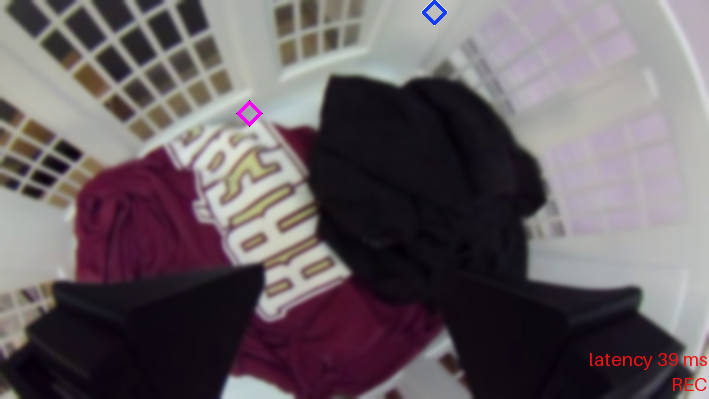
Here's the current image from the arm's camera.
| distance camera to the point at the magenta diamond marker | 240 millimetres |
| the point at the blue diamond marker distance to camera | 202 millimetres |
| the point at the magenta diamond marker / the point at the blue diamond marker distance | 191 millimetres |
